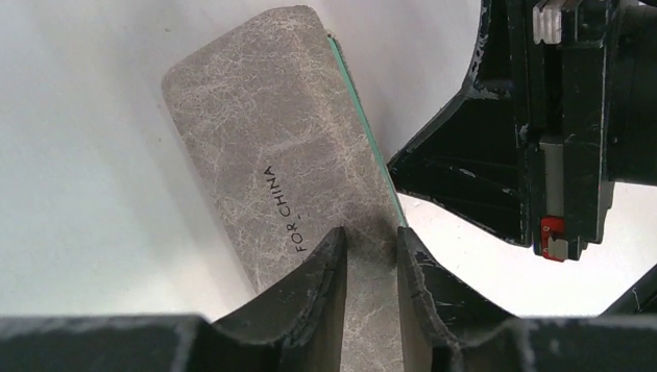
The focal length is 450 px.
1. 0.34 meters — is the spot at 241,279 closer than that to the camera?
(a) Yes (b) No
a
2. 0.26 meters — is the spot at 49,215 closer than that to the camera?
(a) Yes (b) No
a
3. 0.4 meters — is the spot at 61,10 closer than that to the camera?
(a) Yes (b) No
a
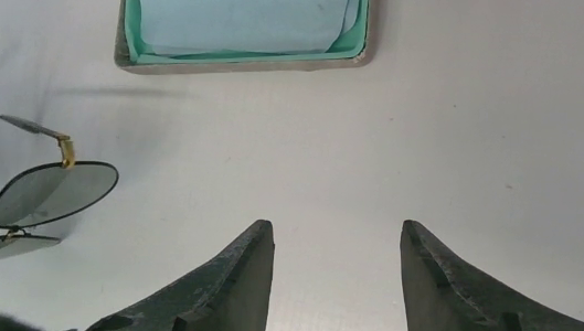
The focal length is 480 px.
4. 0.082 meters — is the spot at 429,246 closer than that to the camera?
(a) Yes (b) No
b
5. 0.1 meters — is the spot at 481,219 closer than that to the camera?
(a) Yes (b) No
b
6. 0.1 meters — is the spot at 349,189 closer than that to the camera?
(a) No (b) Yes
a
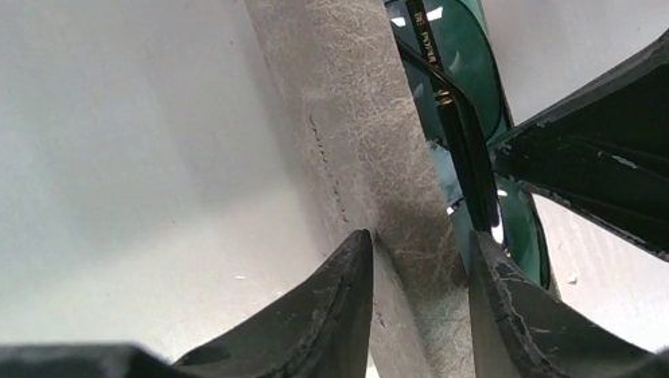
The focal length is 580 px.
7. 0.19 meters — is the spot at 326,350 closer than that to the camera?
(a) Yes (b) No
a
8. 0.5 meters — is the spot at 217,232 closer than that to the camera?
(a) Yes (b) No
a
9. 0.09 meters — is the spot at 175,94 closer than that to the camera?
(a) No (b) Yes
a
